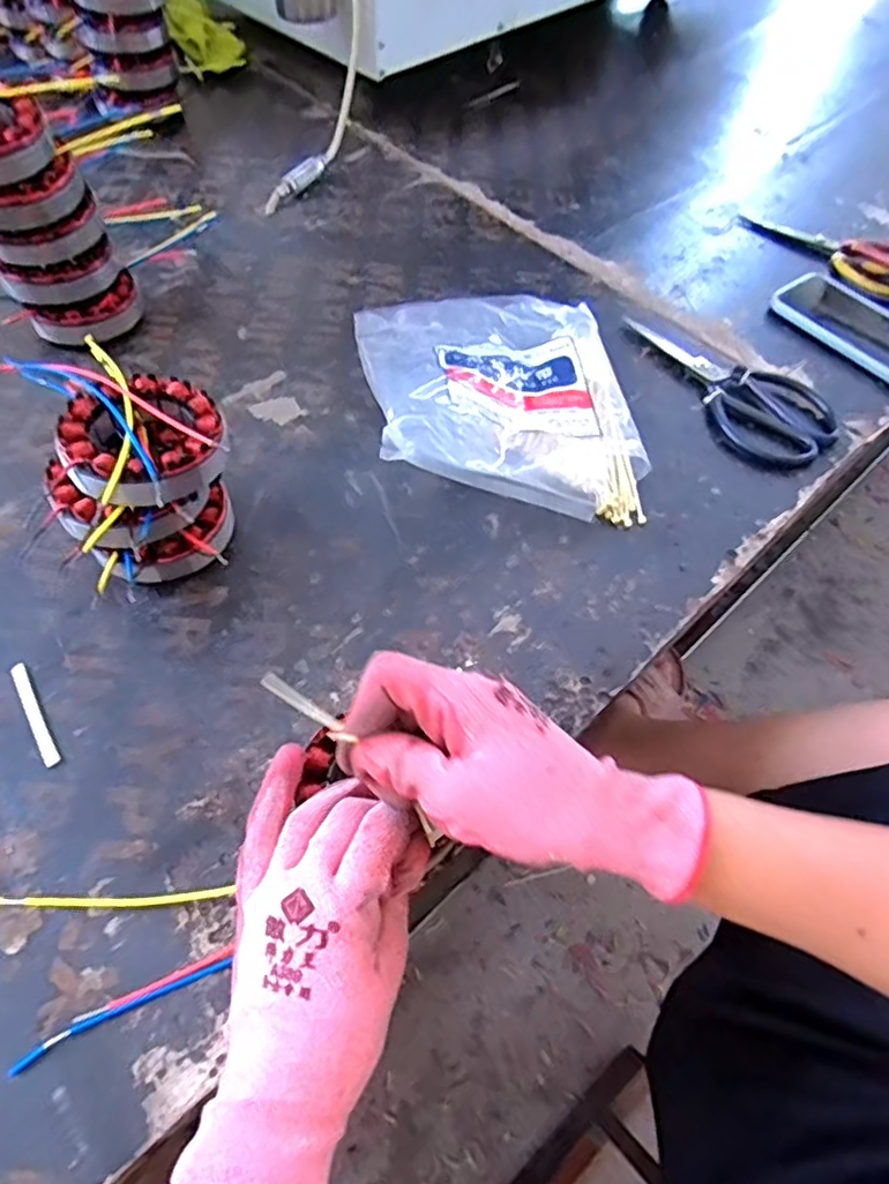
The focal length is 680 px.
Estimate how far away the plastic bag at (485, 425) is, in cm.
51.9
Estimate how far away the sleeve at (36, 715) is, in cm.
37.3
